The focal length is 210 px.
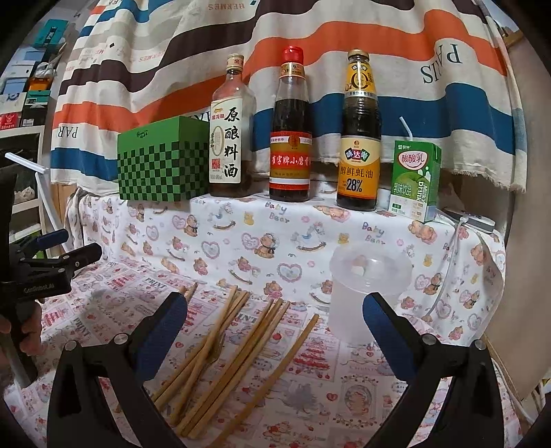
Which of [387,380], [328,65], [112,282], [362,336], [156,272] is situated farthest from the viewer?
[156,272]

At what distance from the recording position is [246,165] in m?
0.33

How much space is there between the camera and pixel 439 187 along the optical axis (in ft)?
0.96

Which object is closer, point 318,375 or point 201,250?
point 318,375

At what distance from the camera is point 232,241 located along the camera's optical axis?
318 mm

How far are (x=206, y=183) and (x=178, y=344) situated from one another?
0.26 metres

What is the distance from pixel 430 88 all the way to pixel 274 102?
0.879ft

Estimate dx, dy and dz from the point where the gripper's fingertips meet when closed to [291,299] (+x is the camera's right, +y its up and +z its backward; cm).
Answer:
(2.4, -6.9, -19.0)

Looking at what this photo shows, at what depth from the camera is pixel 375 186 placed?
0.860 ft

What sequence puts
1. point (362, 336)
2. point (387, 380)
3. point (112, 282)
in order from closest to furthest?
point (387, 380), point (362, 336), point (112, 282)

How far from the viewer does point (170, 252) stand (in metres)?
0.36

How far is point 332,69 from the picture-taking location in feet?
0.81

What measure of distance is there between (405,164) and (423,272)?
155 mm

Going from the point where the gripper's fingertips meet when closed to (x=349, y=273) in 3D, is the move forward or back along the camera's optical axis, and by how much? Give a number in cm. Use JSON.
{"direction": "forward", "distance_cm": 7.2}

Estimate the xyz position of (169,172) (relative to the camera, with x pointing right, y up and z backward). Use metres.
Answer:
(-0.163, 0.091, -0.287)

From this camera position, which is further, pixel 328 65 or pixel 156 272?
pixel 156 272

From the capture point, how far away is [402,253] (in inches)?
9.77

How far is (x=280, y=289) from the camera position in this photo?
1.047 ft

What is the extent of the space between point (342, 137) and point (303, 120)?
0.207 feet

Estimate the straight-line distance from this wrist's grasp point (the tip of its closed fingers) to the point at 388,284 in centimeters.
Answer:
12.1

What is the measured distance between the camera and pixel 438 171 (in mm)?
220

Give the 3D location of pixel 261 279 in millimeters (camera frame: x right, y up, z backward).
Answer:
(-22, -73, -323)

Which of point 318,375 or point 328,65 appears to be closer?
point 318,375

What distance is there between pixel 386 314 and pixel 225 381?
0.17 meters

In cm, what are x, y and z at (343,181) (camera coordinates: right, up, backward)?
(9.3, 7.0, -27.4)

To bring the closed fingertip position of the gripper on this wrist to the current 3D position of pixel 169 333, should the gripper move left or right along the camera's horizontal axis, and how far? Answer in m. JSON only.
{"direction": "left", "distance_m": 0.047}

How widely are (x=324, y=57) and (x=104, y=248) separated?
0.67 metres
